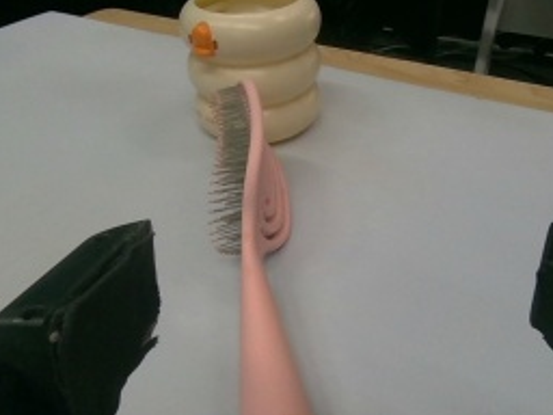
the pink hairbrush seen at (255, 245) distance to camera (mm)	233
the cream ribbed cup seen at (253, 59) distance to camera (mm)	324
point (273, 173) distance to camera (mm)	280
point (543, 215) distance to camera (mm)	289
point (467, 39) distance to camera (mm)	1963
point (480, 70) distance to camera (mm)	1630
